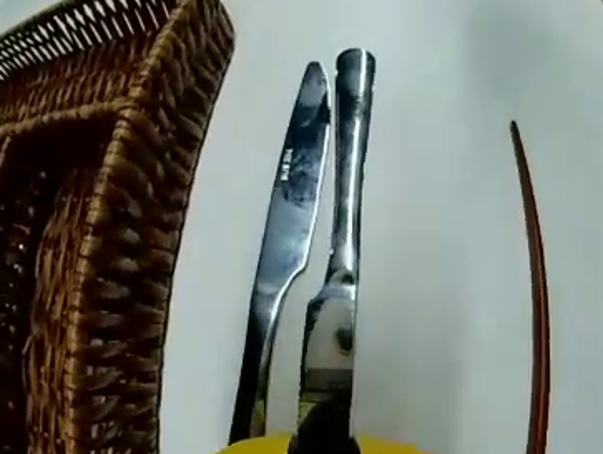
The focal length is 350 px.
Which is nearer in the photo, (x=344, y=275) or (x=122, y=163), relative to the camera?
(x=122, y=163)

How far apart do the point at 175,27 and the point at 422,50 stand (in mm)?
120

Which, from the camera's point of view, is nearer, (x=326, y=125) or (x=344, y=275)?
(x=344, y=275)

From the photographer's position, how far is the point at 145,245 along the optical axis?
114mm

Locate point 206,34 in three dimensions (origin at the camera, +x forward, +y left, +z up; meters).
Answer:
(0.138, 0.044, 0.088)

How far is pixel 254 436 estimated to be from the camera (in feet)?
0.36

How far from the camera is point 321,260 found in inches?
5.10

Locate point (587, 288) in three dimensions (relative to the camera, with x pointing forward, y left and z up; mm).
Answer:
(114, -124, -23)

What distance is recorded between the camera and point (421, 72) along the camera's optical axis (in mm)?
154

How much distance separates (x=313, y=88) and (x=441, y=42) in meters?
0.08

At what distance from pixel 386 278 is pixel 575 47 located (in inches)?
8.20

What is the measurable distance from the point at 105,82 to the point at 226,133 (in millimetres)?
94

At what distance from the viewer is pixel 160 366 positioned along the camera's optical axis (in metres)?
0.12

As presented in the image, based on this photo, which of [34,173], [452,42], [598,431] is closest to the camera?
[598,431]

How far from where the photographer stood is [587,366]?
0.10 m

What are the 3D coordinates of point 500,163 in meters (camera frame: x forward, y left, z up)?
(0.135, -0.087, 0.030)

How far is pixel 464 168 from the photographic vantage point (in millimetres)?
136

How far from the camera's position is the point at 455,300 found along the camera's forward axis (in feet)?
0.39

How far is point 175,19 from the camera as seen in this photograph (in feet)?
0.37

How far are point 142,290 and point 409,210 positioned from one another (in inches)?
4.08

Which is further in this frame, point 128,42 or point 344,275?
point 128,42

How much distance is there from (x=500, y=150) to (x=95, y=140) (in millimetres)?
177

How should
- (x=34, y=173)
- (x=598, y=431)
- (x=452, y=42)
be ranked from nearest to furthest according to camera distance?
(x=598, y=431) < (x=34, y=173) < (x=452, y=42)
